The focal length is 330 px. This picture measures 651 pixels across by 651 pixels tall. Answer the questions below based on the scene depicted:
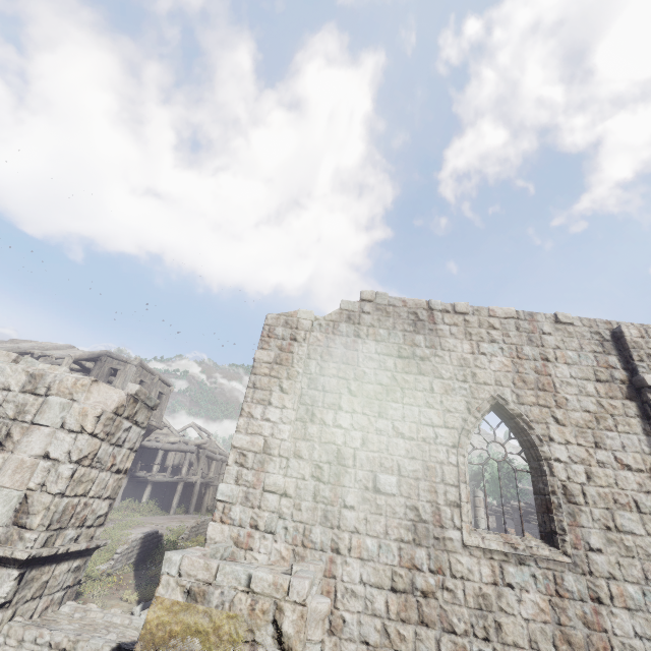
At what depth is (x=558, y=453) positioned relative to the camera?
24.6ft

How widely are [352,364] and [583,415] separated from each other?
18.7ft

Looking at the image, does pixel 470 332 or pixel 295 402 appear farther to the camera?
pixel 470 332

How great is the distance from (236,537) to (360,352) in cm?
504

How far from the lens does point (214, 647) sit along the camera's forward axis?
4.03m

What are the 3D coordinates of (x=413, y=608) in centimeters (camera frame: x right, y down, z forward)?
(168, 540, 621)

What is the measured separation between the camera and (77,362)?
21.3 meters

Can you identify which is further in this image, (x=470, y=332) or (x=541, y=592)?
(x=470, y=332)

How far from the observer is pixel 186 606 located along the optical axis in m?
4.27

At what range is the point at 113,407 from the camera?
8.12 m

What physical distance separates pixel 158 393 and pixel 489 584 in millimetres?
21834

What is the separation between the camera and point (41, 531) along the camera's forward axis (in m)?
6.50

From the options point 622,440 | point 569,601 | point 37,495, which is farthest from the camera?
point 622,440

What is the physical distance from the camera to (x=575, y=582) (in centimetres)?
634

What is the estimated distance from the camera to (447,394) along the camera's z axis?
8.27m

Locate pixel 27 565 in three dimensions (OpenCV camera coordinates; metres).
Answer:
(-5.78, 4.65, 6.32)

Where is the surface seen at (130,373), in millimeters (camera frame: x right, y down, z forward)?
(-11828, 2934, 19766)

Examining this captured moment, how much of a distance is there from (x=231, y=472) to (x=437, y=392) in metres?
5.29

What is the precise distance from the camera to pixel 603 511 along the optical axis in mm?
6906

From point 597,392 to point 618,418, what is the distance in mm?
698

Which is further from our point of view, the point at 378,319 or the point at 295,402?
the point at 378,319

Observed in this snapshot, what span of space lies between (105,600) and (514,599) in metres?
10.9

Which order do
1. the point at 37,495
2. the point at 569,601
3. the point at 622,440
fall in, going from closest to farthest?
the point at 569,601
the point at 37,495
the point at 622,440
